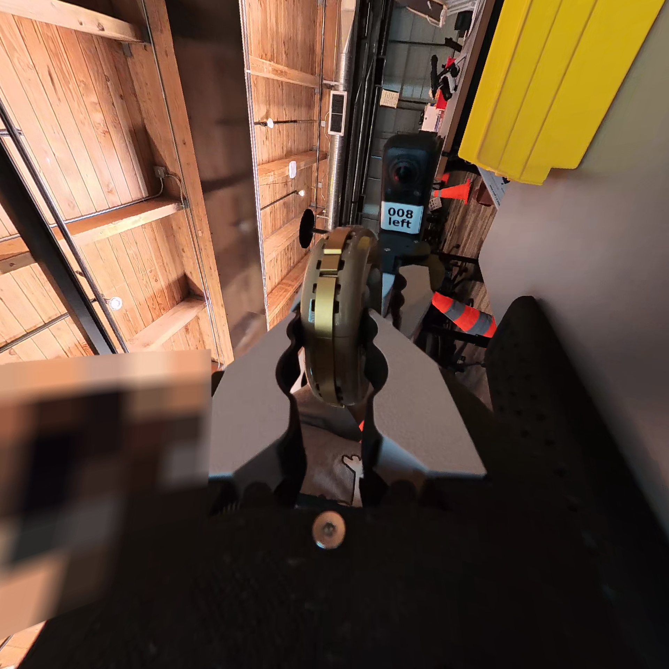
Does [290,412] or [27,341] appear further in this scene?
[27,341]

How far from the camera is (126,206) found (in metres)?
2.663

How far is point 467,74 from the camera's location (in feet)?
3.731

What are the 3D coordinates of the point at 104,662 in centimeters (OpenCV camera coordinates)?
(-3.0, 4.3, 3.7)

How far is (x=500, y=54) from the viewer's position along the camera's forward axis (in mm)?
388

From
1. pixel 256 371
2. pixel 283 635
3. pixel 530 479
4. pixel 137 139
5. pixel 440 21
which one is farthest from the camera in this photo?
pixel 137 139

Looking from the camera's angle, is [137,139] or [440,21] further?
[137,139]

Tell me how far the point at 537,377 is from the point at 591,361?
0.122 feet

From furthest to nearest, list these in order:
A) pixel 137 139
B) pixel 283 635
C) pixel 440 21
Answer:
pixel 137 139
pixel 440 21
pixel 283 635

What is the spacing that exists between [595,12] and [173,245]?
382.8 centimetres

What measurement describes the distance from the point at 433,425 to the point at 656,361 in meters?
0.178

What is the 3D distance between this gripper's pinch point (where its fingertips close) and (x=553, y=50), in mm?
317

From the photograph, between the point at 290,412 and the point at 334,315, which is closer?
the point at 290,412

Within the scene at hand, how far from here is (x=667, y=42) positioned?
211mm

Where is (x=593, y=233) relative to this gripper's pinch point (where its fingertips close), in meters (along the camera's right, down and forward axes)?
(0.224, -0.073, 0.087)

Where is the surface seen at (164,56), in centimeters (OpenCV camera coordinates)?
(-138.3, -225.4, 228.0)

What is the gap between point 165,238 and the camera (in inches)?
125.19

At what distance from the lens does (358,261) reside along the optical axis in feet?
0.396

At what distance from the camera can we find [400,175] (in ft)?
0.780

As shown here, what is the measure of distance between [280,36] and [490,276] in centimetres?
604.9

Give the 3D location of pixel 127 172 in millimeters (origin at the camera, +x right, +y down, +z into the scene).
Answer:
(-1911, -1490, 2590)

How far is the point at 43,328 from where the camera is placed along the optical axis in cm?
222.5

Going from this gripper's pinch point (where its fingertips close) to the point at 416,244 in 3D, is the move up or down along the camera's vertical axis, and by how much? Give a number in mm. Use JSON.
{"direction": "up", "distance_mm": 73}

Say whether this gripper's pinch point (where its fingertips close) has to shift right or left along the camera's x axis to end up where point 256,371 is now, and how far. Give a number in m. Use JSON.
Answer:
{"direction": "left", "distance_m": 0.024}

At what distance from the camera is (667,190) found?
179 millimetres

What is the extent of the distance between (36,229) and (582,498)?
2.625 metres

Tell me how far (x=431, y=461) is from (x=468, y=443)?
12 millimetres
